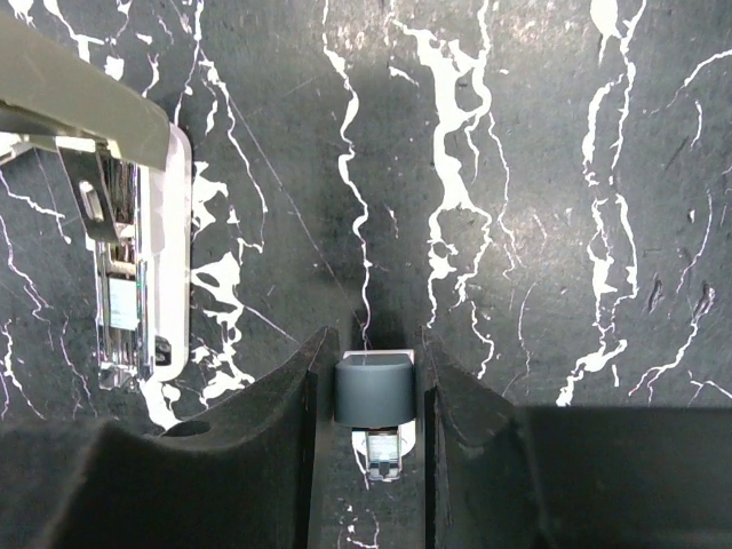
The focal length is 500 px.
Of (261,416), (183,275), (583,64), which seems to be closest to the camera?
(261,416)

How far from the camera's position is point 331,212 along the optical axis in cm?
19.2

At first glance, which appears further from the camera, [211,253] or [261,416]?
[211,253]

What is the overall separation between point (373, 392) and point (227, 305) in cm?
10.4

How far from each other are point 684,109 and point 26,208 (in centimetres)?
24.9

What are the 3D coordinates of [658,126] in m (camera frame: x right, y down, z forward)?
(0.106, -0.054, 0.172)

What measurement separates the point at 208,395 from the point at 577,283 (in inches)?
6.55

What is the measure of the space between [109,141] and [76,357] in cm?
12.7

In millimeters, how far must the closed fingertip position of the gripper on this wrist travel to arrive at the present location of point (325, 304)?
61

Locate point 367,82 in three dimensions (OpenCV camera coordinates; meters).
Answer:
(0.001, -0.067, 0.175)

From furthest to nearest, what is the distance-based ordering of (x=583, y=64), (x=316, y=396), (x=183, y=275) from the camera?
(x=183, y=275)
(x=583, y=64)
(x=316, y=396)

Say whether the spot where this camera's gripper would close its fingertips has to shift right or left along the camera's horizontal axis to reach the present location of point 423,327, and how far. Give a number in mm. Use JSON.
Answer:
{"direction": "right", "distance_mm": 21}

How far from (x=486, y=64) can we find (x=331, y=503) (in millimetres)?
209

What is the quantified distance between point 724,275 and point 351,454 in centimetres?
18.0

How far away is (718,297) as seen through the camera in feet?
0.635

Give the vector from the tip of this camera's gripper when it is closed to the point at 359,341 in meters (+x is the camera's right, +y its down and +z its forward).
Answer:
(-0.005, 0.009, 0.062)

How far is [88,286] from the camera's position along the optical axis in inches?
8.26

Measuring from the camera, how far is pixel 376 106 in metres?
0.177

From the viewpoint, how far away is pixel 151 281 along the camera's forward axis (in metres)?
0.182

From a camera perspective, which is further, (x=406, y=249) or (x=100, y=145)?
(x=406, y=249)

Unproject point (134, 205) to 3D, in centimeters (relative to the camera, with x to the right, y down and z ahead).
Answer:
(-7.4, -2.2, 16.4)

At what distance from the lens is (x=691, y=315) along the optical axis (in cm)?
19.7

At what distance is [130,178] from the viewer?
15.9 centimetres

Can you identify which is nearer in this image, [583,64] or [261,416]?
[261,416]

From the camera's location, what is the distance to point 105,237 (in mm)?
164

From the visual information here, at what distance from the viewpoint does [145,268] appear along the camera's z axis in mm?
177

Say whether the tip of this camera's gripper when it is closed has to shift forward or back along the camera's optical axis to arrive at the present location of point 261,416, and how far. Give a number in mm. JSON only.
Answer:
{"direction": "back", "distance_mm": 67}
